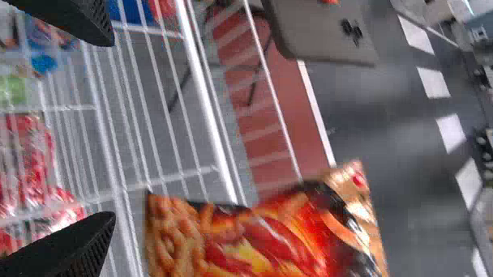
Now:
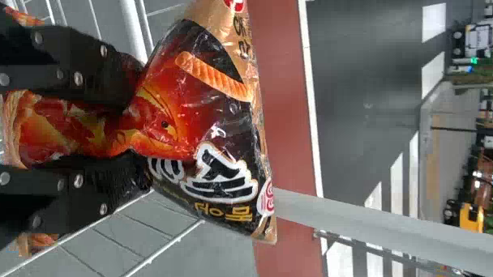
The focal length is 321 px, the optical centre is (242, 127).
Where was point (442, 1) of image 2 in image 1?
[452, 112]
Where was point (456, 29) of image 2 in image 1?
[477, 135]
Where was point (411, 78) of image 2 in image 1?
[448, 190]
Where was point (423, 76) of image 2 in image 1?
[461, 186]
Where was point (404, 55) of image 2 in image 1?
[433, 167]
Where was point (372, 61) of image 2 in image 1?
[403, 179]
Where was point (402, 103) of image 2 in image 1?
[448, 217]
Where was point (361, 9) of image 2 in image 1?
[378, 132]
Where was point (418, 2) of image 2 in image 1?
[430, 117]
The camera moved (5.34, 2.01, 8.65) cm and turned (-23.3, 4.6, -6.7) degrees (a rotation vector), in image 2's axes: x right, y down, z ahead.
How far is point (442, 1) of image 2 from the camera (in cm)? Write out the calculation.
Match in image 1: (452, 112)
Lens distortion: small
With the camera's turn undone = (452, 112) rotated by (23.3, -4.6, 6.7) degrees = (442, 1)
Shift in x = 442 − 442 = 0 px, too small to triangulate
Depth by eye ≈ 531.1 cm
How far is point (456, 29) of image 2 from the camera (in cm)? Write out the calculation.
Match in image 1: (477, 135)
Lens distortion: small
With the camera's turn undone = (477, 135) rotated by (23.3, -4.6, 6.7) degrees = (456, 29)
Shift in x = 456 − 456 = 0 px, too small to triangulate
Depth by eye ≈ 639.3 cm
